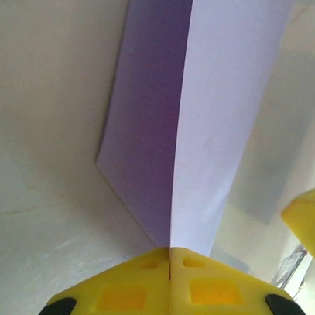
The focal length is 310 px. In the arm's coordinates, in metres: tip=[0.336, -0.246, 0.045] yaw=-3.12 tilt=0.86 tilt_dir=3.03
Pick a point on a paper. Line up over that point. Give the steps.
Paper: at (219, 104)
Where the gripper would land: (114, 224)
Gap right in the picture ~ 0.058 m
Gap up in the picture ~ 0.028 m
Picture right, in the arm's axes = (cos(yaw), sin(yaw)) = (cos(-3.12), sin(-3.12)) = (-1.000, -0.022)
Picture up, in the arm's axes = (-sin(yaw), cos(yaw)) = (0.022, -1.000)
Move = gap right * picture right + gap up * picture up = 0.058 * (-1.000, -0.022) + 0.028 * (0.022, -1.000) = (-0.057, -0.029) m
Goal = tip + move = (0.336, -0.246) + (-0.057, -0.029) = (0.279, -0.275) m
Length of the move = sqrt((-0.057)**2 + (-0.029)**2) = 0.064 m
Lined up to begin with (within 0.02 m)? 0.064 >= 0.02, so no
